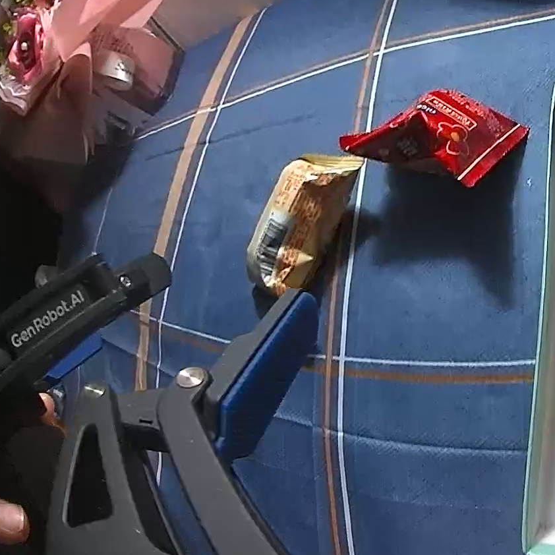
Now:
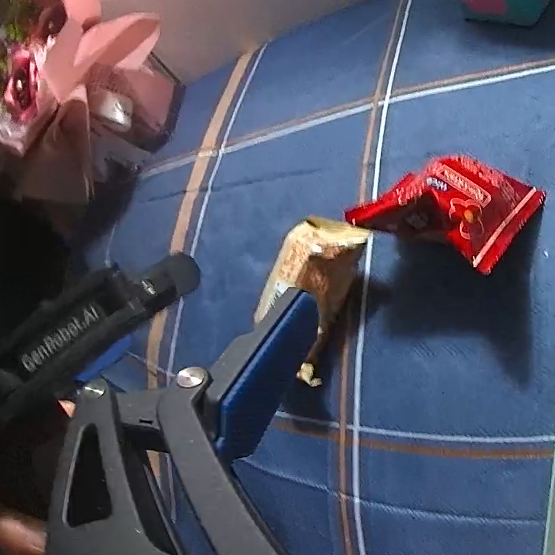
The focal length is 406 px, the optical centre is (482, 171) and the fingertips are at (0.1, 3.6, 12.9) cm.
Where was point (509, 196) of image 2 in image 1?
[494, 128]
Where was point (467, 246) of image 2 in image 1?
[452, 162]
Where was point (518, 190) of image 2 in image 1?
[502, 123]
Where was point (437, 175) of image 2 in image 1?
[426, 102]
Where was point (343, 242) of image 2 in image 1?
[337, 171]
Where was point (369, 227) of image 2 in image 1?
[362, 154]
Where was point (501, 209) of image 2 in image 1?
[486, 136]
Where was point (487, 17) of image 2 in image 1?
out of view
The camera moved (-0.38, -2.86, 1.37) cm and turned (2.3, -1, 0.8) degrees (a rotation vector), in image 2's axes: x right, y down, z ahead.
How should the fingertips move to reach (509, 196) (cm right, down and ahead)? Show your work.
Same point in image 1: (494, 128)
Lens distortion: small
Without the rotation = (494, 128) rotated by (-2.3, 1, -0.8) degrees = (501, 144)
Disparity in y = 144 − 196 = -52 px
Pixels from centre = 144 − 171 = -27 px
Depth = (focal length × move down − pixels from centre × move ahead) ÷ disparity = (406 × (-2.86) − (-27) × 1.37) ÷ (-52) = (-1161.16 − (-36.99)) ÷ (-52) = -1124.17 ÷ (-52) = 21.6 cm
Right of the camera = (x − centre x) × depth ÷ focal length = (509 − 482) × 21.6 ÷ 406 = 1.4 cm
Down from the camera = (y − centre y) × depth ÷ focal length = (196 − 171) × 21.6 ÷ 406 = 1.3 cm
Offset = (right, down, depth) − fingertips = (1.4, 1.3, 21.6) − (0.1, 3.6, 12.9) = (1.3, -2.3, 8.7) cm
Between the fingers? no
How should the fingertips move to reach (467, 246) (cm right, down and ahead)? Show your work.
Same point in image 1: (452, 162)
Lens distortion: small
Without the rotation = (452, 162) rotated by (-2.3, 1, -0.8) degrees = (459, 179)
Disparity in y = 179 − 246 = -67 px
Pixels from centre = 179 − 171 = 8 px
Depth = (focal length × move down − pixels from centre × move ahead) ÷ disparity = (406 × (-2.86) − 8 × 1.37) ÷ (-67) = (-1161.16 − 10.96) ÷ (-67) = -1172.12 ÷ (-67) = 17.5 cm
Right of the camera = (x − centre x) × depth ÷ focal length = (467 − 482) × 17.5 ÷ 406 = -0.6 cm
Down from the camera = (y − centre y) × depth ÷ focal length = (246 − 171) × 17.5 ÷ 406 = 3.2 cm
Offset = (right, down, depth) − fingertips = (-0.6, 3.2, 17.5) − (0.1, 3.6, 12.9) = (-0.7, -0.4, 4.6) cm
Between the fingers? no
